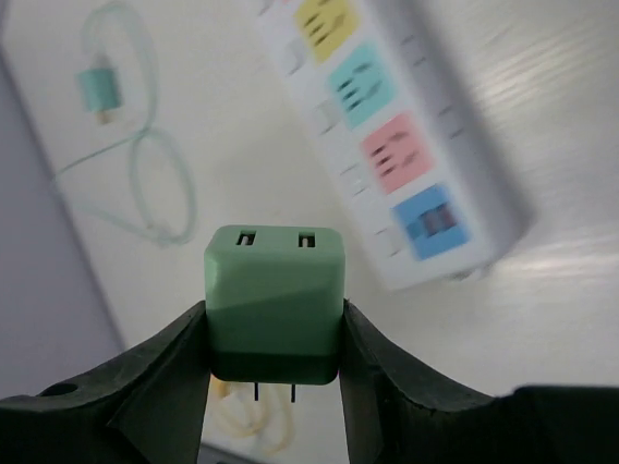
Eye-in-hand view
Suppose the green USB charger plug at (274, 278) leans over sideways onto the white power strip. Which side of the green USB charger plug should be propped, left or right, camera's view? right
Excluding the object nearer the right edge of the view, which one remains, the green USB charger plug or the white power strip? the green USB charger plug
